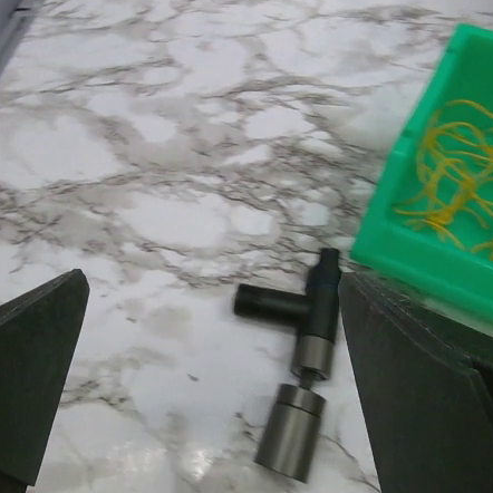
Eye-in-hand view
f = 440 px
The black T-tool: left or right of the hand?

right

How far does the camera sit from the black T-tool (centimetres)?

about 20.2 centimeters

